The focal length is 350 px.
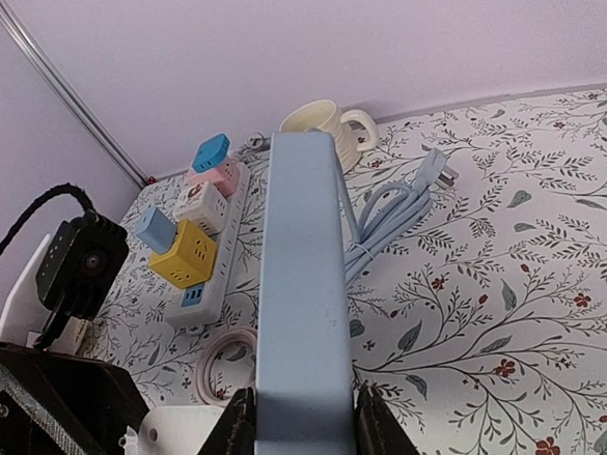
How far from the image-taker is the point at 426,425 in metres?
0.24

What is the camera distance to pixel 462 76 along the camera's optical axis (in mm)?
470

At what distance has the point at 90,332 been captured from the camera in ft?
1.78

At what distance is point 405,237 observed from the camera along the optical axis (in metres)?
0.37

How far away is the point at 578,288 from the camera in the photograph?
0.24 meters

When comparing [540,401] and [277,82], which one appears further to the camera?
[277,82]

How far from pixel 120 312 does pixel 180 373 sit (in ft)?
0.72

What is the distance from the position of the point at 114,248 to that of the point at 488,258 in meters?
0.31

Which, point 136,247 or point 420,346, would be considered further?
point 136,247

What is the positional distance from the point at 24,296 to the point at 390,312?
293 millimetres

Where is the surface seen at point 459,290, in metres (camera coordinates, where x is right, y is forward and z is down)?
(0.143, 0.301, 0.058)

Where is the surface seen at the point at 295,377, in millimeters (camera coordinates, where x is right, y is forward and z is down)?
(-2, 89, 40)

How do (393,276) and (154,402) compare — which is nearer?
(393,276)

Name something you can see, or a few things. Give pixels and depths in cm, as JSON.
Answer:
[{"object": "strip", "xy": [303, 288], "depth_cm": 10.4}]

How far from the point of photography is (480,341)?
26.0 centimetres

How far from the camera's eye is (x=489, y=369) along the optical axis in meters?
0.24

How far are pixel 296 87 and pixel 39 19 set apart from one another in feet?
2.11

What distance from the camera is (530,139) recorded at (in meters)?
0.37
